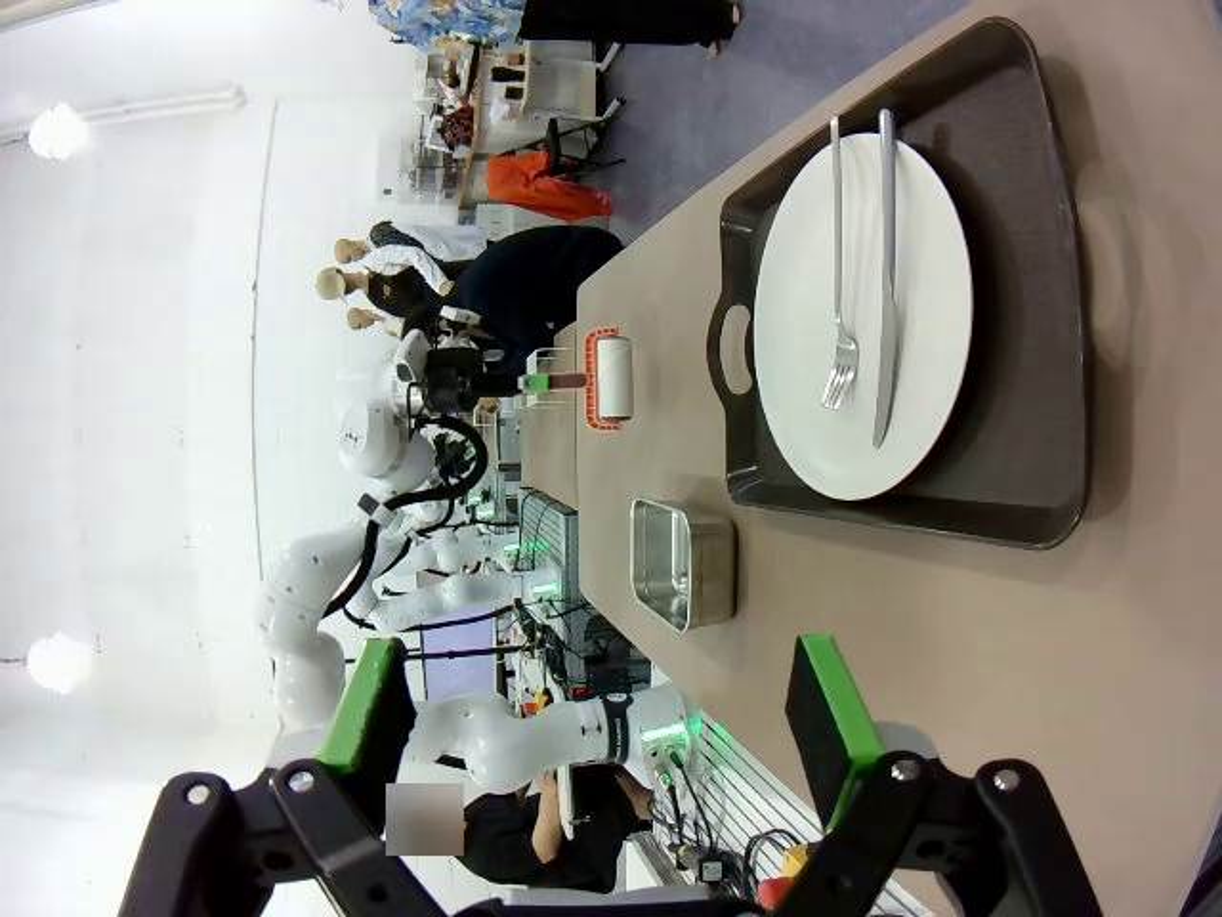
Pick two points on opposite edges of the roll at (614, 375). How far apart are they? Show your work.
Real span ≈ 10.5 cm
Edge pixels: (614, 337), (614, 419)
Span in the image = 419 − 337 = 82 px
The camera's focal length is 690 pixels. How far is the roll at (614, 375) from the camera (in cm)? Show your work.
Distance = focal length × real span / span in the image = 690 × 10.5 / 82 = 88.4 cm
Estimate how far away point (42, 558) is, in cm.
348.8
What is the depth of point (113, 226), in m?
3.53
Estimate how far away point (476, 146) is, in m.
4.00
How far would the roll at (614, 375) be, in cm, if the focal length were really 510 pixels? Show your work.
Distance = focal length × real span / span in the image = 510 × 10.5 / 82 = 65.3 cm
